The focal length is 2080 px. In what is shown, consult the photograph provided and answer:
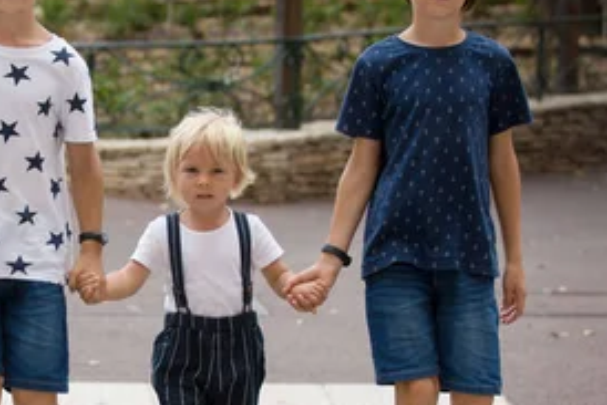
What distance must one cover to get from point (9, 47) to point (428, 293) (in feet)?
4.42

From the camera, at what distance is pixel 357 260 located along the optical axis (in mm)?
14343

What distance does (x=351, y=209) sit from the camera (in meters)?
5.87

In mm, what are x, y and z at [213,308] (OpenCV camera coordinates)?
(-248, 295, 5754)

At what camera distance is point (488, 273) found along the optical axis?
5827mm

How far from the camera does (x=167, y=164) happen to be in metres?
5.85

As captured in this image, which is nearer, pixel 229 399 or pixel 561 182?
pixel 229 399

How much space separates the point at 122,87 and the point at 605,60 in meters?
7.68

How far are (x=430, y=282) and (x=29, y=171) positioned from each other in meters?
1.16

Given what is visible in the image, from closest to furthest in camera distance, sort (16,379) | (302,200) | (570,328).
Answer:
(16,379) < (570,328) < (302,200)

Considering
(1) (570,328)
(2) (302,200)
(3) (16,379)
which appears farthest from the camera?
(2) (302,200)

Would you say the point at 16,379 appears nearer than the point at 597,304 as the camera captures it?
Yes

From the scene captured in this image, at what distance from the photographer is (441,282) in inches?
229

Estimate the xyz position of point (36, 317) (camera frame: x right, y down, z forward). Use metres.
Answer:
(-0.73, 0.31, 5.65)

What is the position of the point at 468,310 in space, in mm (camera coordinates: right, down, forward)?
(456, 301, 5798)

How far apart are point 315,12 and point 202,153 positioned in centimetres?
1950

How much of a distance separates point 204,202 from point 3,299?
24.4 inches

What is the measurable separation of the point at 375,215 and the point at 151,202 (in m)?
12.3

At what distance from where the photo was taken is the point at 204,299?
5745 millimetres

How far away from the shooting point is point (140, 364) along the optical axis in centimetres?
1039

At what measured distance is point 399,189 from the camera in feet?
19.0

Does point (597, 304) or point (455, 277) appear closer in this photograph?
point (455, 277)

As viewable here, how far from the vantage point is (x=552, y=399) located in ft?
32.2
